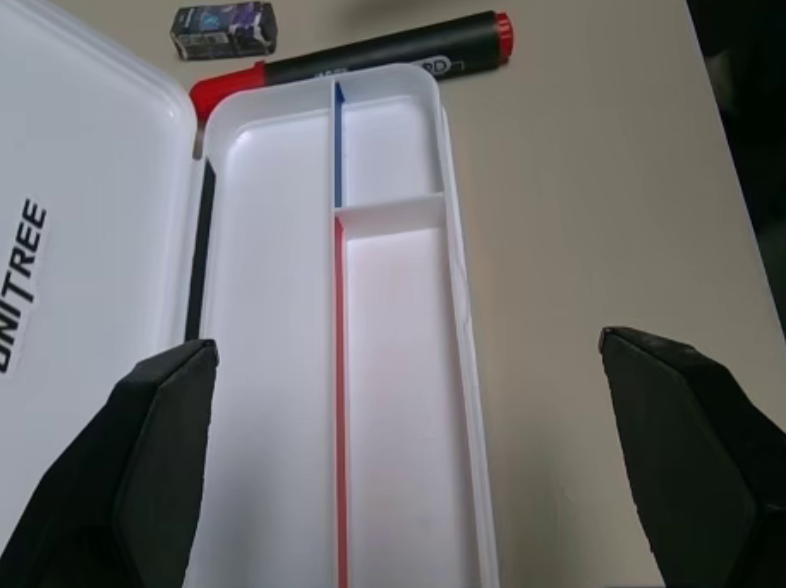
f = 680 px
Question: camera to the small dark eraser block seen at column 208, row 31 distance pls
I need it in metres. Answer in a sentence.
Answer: From the viewpoint of this photo, the small dark eraser block seen at column 208, row 31 is 0.277 m away.

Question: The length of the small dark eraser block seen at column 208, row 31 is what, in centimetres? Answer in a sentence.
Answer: Taking its longest dimension, the small dark eraser block seen at column 208, row 31 measures about 4.3 cm.

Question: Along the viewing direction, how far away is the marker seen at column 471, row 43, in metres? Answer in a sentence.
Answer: In camera coordinates, the marker seen at column 471, row 43 has a depth of 0.253 m.

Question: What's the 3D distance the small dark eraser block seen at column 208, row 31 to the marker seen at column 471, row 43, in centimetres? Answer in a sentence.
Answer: The direct distance between the small dark eraser block seen at column 208, row 31 and the marker seen at column 471, row 43 works out to 10.8 cm.

